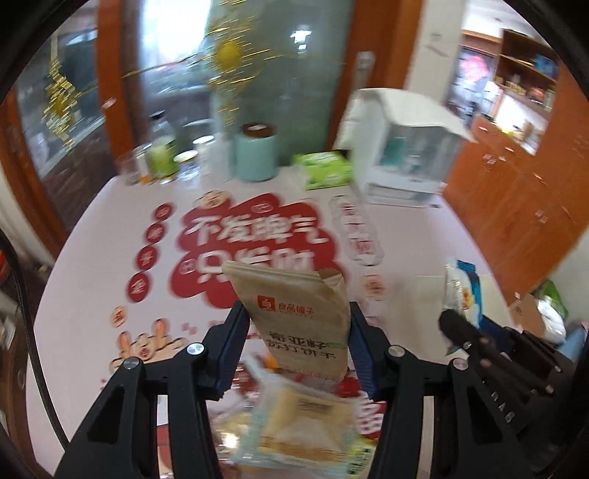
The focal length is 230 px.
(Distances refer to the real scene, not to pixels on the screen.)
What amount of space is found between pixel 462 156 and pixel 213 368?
90.57 inches

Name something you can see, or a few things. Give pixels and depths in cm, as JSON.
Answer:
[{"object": "tabletop", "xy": [110, 236], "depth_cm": 38.3}, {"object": "tan cracker packet", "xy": [300, 317], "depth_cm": 10.4}]

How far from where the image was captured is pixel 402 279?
0.400 meters

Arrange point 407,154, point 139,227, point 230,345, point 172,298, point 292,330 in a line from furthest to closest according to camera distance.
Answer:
point 407,154 → point 139,227 → point 172,298 → point 292,330 → point 230,345

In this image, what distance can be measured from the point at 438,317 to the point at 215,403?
0.397m

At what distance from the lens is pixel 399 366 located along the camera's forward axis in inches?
2.56

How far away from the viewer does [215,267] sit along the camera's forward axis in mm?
373

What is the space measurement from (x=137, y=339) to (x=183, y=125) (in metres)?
0.515

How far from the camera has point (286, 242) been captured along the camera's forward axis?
428mm

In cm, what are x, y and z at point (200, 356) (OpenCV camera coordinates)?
(-3.3, 3.9, 7.1)

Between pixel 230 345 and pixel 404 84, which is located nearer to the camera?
pixel 230 345

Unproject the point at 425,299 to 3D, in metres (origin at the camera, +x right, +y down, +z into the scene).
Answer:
(0.237, 0.088, 0.348)

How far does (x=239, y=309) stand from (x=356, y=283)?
1.018 ft

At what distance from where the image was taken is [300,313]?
10.2cm

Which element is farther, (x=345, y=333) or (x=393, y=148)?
(x=393, y=148)

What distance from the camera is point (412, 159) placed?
45.0 centimetres

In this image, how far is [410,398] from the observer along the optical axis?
5.1 centimetres

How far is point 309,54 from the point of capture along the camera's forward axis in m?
0.398
